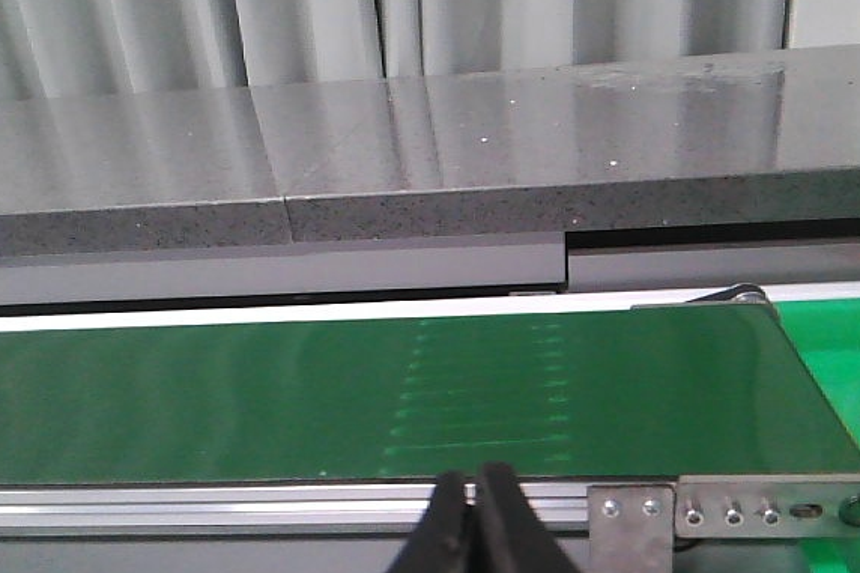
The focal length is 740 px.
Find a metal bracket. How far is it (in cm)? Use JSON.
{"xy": [630, 516], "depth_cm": 29.7}
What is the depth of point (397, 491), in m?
0.304
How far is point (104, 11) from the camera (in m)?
1.189
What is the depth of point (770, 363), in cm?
36.2
